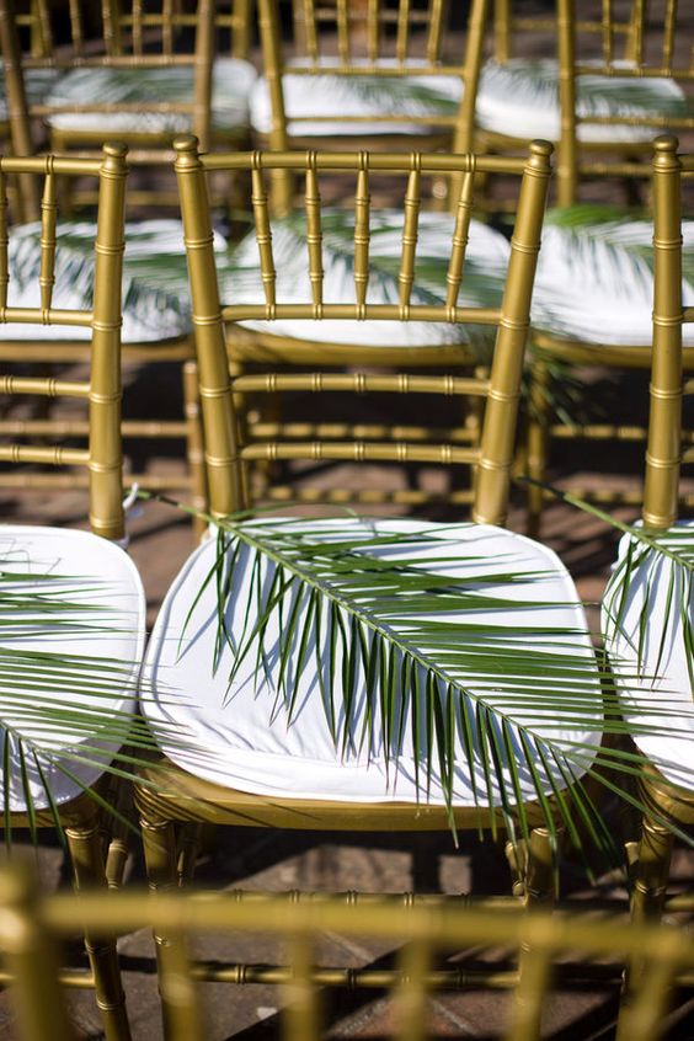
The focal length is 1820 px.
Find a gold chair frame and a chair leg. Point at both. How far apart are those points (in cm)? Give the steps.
Gold chair frame: at (234, 457), depth ≈ 175.6 cm
Chair leg: at (645, 903), depth ≈ 158.4 cm
Difference across the image ≈ 54.0 cm
Depth difference = 175.6 - 158.4 = 17.2 cm
Straight-line distance = sqrt(difference across the image^2 + depth difference^2) = sqrt(54.0^2 + 17.2^2) = 56.7 cm
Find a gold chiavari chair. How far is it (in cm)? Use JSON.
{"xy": [192, 606], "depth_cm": 162.8}
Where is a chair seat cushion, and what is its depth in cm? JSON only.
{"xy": [309, 743], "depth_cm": 150.5}
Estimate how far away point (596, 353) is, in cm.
206.2
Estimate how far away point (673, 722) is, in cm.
152.6
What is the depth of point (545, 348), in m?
2.085
